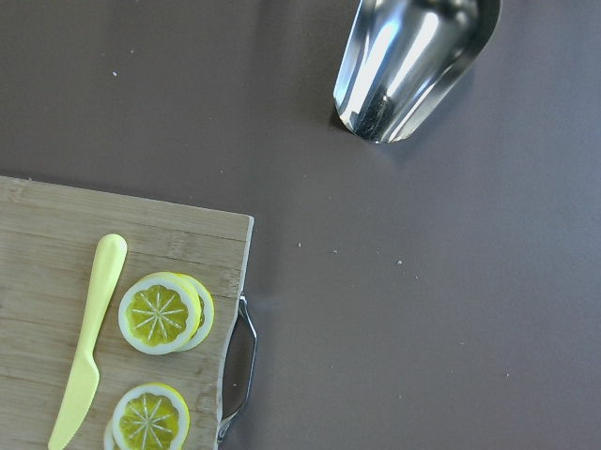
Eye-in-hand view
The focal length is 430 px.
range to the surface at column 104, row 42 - 35.8 cm
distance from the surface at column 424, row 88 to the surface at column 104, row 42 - 26.3 cm
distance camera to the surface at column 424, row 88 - 33.8 cm
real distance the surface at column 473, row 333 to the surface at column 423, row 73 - 20.8 cm
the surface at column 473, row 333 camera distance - 34.5 cm
